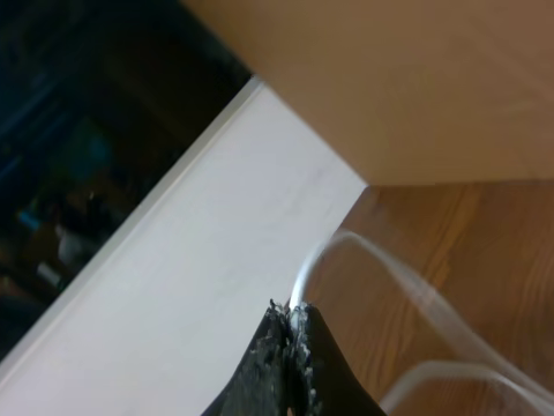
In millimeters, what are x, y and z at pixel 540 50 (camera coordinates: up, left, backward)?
(175, -293, -405)

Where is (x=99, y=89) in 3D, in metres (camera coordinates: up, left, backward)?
(0.510, 0.763, -1.618)

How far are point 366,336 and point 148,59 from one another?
1.55 metres

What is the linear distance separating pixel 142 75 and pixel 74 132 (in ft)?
1.25

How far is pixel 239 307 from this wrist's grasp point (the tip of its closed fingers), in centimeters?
73.0

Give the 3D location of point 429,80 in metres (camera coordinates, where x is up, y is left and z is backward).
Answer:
(0.184, -0.221, -0.532)

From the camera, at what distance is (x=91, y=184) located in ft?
5.38

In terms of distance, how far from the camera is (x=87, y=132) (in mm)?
1617

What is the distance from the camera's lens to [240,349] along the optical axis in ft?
2.62

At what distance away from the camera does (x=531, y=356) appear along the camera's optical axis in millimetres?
417

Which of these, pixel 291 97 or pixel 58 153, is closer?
pixel 291 97

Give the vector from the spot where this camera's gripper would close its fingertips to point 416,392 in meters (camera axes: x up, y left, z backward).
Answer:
(-0.209, -0.183, -0.395)

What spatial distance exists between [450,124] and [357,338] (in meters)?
0.38

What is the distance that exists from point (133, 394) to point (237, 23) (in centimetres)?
71.9

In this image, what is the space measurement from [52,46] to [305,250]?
56.40 inches

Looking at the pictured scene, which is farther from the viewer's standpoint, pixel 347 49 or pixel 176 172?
pixel 176 172

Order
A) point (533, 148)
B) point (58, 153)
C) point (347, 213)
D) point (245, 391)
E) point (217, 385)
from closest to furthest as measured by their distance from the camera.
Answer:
point (245, 391)
point (533, 148)
point (217, 385)
point (347, 213)
point (58, 153)

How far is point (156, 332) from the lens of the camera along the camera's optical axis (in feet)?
2.39

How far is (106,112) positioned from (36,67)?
311 mm

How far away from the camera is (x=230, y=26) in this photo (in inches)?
27.52

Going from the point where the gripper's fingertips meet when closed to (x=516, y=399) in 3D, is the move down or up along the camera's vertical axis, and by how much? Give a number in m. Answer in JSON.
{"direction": "down", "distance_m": 0.174}

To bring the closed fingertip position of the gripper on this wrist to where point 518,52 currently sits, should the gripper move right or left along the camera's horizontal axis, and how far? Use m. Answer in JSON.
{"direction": "right", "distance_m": 0.278}

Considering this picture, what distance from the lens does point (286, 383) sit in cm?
6.7

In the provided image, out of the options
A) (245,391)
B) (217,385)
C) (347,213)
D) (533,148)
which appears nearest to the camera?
(245,391)

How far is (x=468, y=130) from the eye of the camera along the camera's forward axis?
1.870 ft

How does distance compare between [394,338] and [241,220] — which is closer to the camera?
[394,338]

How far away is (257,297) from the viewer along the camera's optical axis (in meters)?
0.82
